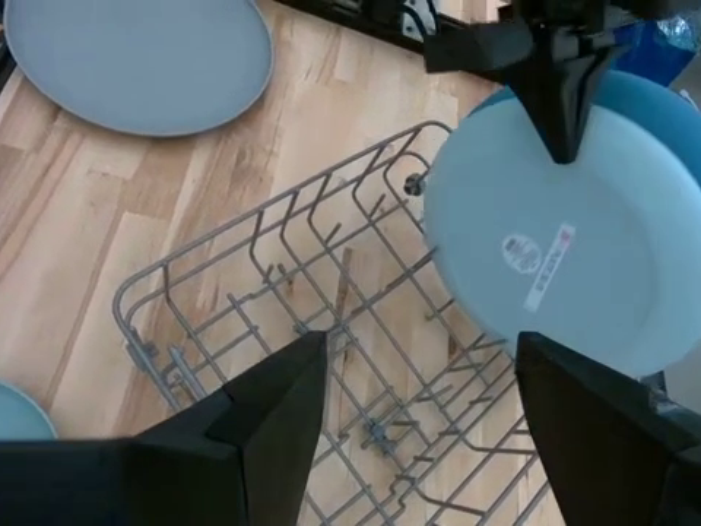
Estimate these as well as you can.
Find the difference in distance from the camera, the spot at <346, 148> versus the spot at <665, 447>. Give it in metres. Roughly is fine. Just about 0.51 meters.
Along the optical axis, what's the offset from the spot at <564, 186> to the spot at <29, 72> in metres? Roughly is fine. 0.15 meters, approximately.
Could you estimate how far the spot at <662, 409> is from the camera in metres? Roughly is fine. I'd estimate 0.07 meters.
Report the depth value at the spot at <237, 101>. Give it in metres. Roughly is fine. The spot at <237, 101> sits about 0.54 meters away.
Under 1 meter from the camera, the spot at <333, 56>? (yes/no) yes
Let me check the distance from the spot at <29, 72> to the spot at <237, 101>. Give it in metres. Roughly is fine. That's roughly 0.20 meters.
